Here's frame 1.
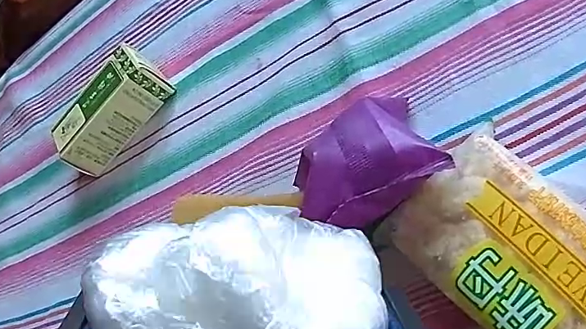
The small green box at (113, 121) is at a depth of 10.8 inches.
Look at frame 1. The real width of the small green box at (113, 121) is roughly 1.7 inches.
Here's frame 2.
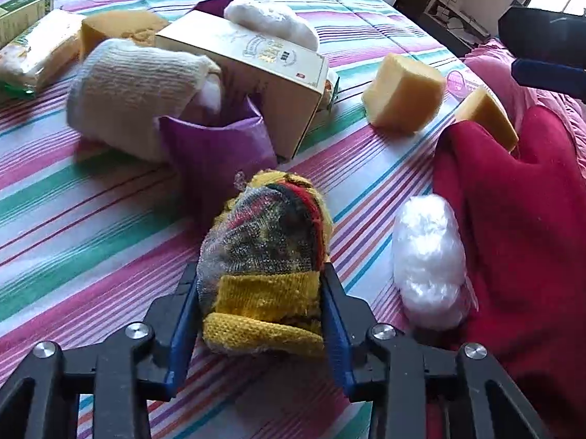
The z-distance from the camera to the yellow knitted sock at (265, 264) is 3.8 inches.
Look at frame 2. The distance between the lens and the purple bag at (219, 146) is 5.1 inches.
